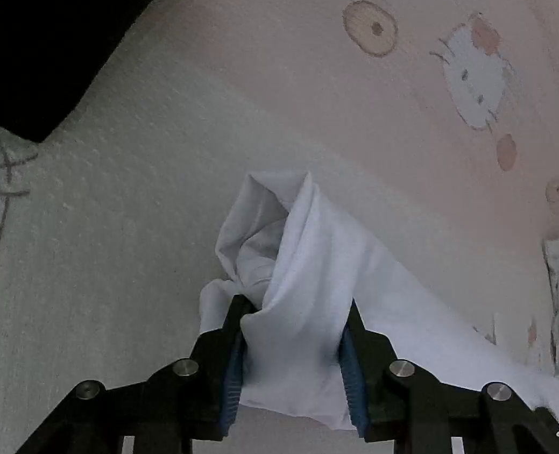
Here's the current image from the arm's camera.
Question: From where this photo was taken, how far away is the spot at pixel column 292, row 358 (centimeters)? A rough figure will do. Number only.
Answer: 11

Question: From where this photo was taken, how far away is the spot at pixel column 149, row 222 (centimeters)? A rough figure will do. Number only.
Answer: 14

Question: From where this photo was taken, how far away is the spot at pixel column 499, row 225 (centimeters)? A rough figure will do. Number only.
Answer: 37

Question: From where this photo was taken, how far away is the spot at pixel column 202, row 360 (centimeters)? A rough figure will do. Number only.
Answer: 8

Question: From where this photo was taken, how far away is the spot at pixel column 507, row 328 (centimeters)? A rough figure will do. Number only.
Answer: 30

Question: From where this photo was taken, how far away is the spot at pixel column 121, row 139 (centimeters)? A rough figure will do. Number only.
Answer: 15

Question: How much distance separates the camera from the spot at pixel column 169, row 103 (centimeters)? A rough figure will do. Number only.
Answer: 17

